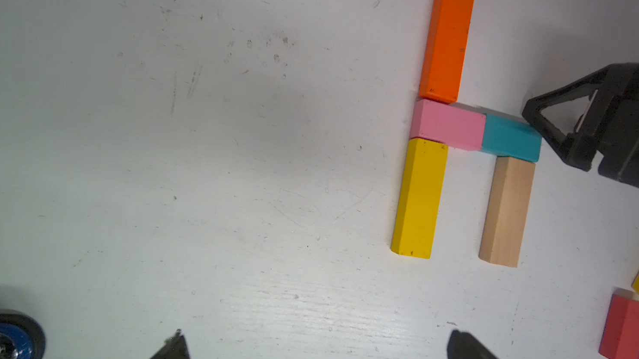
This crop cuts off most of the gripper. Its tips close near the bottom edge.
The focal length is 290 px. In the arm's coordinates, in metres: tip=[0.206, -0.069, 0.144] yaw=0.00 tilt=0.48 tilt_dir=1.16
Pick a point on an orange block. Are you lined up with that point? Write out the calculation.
Orange block: at (442, 72)
Going straight down, the gripper lands at: (290, 248)
Offset right in the picture ≈ 0.120 m
Offset up in the picture ≈ 0.130 m
Picture right, in the arm's axes = (cos(yaw), sin(yaw)) = (cos(0.00), sin(0.00)) = (1.000, 0.000)
Picture up, in the arm's axes = (-sin(yaw), cos(yaw)) = (0.000, 1.000)
Move = offset right × picture right + offset up × picture up = 0.120 × (1.000, 0.000) + 0.130 × (0.000, 1.000) = (0.120, 0.130) m
Target = tip + move = (0.206, -0.069) + (0.120, 0.130) = (0.326, 0.061) m
Length of the move = √(0.120² + 0.130²) = 0.177 m
Lined up (within 0.02 m)? 0.177 ≥ 0.02, so no
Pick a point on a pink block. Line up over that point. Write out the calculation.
Pink block: at (453, 126)
Going straight down, the gripper lands at: (290, 248)
Offset right in the picture ≈ 0.131 m
Offset up in the picture ≈ 0.090 m
Picture right, in the arm's axes = (cos(yaw), sin(yaw)) = (cos(0.00), sin(0.00)) = (1.000, 0.000)
Picture up, in the arm's axes = (-sin(yaw), cos(yaw)) = (0.000, 1.000)
Move = offset right × picture right + offset up × picture up = 0.131 × (1.000, 0.000) + 0.090 × (0.000, 1.000) = (0.131, 0.090) m
Target = tip + move = (0.206, -0.069) + (0.131, 0.090) = (0.337, 0.021) m
Length of the move = √(0.131² + 0.090²) = 0.159 m
Lined up already (within 0.02 m)? 0.159 ≥ 0.02, so no
